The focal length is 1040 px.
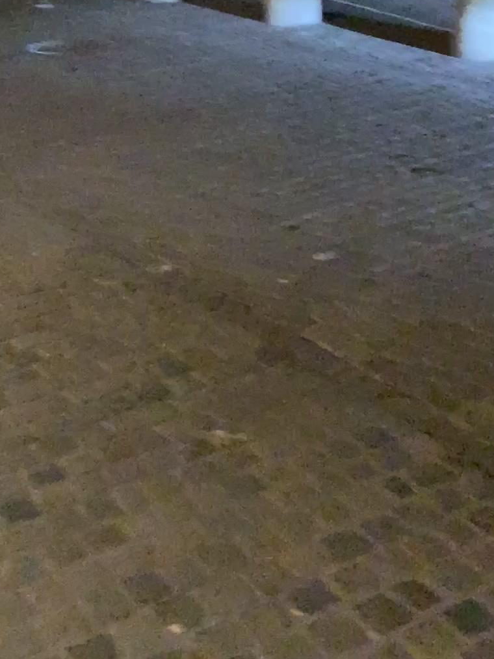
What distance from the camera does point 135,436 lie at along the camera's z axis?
106 inches

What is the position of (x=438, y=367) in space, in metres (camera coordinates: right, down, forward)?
(0.55, 0.11, 2.99)

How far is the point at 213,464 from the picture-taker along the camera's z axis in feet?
8.46

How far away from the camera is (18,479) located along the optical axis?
2.52 metres

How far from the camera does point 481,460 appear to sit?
2.57 metres

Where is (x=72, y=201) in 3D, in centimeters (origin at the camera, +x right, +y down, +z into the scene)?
(-76, -56, 447)

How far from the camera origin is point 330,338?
3.19m

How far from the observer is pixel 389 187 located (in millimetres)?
4438

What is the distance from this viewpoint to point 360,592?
2.14 metres

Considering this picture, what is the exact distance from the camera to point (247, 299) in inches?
137

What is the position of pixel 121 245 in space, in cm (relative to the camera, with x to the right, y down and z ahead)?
(-49, -32, 398)

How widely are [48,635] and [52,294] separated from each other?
5.62 ft

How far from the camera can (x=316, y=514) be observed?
239cm
